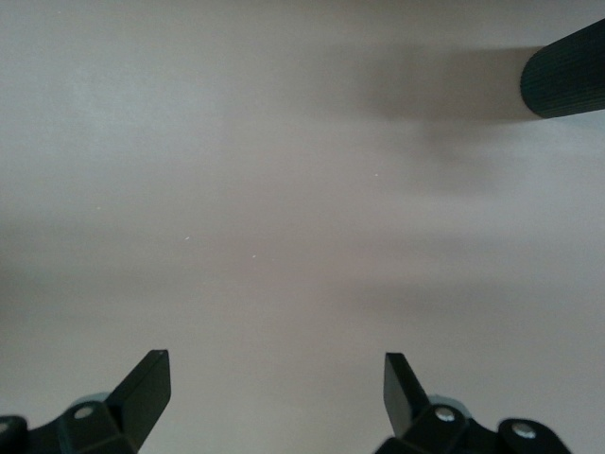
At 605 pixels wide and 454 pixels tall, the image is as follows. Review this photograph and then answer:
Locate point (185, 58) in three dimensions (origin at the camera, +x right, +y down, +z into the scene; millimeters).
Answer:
(-157, -224, 477)

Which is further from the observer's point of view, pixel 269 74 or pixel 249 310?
pixel 249 310

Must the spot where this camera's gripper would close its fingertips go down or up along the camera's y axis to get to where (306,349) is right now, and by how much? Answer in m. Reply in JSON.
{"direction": "down", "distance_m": 0.126}

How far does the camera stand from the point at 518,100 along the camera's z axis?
19.58 inches

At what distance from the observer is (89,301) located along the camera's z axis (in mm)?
539

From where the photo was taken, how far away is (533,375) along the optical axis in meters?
0.579

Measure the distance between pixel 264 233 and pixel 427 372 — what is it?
0.338m

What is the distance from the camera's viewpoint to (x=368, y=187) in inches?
20.30

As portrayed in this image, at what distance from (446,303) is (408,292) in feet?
0.202

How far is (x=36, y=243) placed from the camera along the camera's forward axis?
0.520m

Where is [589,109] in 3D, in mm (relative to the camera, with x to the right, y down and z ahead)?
(328, -138, 418)

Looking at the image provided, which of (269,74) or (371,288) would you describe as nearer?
(269,74)

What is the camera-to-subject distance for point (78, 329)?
547 millimetres

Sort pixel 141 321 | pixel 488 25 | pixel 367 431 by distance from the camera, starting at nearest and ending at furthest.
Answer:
1. pixel 488 25
2. pixel 141 321
3. pixel 367 431

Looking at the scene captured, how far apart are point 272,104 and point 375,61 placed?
5.83 inches

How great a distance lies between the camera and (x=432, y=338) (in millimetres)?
563

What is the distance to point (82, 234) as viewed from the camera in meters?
0.519

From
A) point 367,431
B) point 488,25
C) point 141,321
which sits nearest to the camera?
point 488,25

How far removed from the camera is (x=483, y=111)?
499 millimetres

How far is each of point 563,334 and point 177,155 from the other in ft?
2.104

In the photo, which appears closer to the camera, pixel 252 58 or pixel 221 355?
pixel 252 58

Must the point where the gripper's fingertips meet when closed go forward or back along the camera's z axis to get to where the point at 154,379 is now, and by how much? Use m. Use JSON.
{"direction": "back", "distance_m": 0.028}

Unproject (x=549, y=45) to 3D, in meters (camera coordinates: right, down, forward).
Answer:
(0.304, -0.227, 0.450)

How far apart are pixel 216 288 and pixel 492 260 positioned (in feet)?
1.349

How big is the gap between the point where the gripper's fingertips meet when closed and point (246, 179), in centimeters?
37.6

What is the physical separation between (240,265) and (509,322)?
16.51 inches

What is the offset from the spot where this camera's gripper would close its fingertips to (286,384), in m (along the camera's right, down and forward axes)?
(-0.017, 0.185, 0.409)
